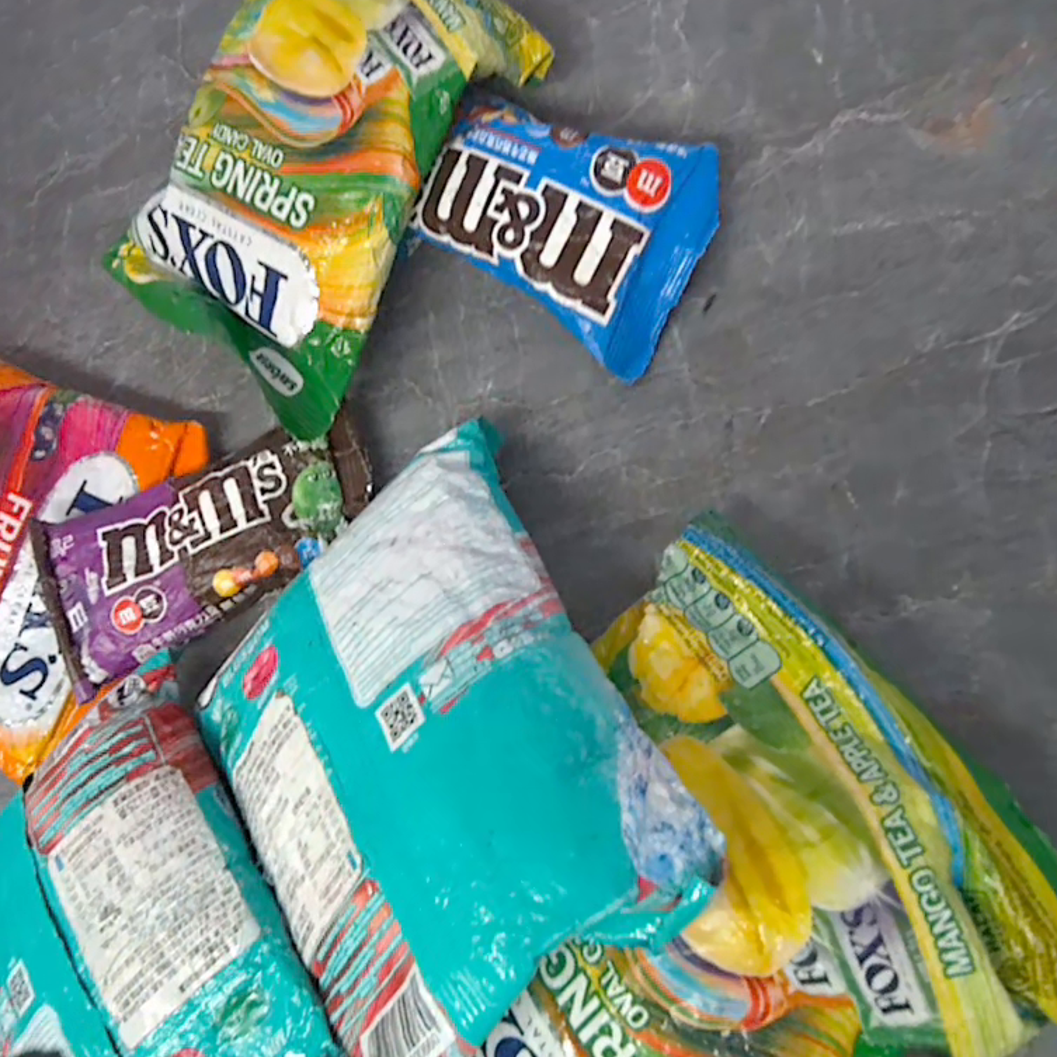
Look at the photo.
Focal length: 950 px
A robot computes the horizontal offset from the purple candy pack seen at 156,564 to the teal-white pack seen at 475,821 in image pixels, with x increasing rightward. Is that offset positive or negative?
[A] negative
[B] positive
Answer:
[B] positive
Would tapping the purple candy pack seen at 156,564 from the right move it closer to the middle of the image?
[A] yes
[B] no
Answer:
[B] no
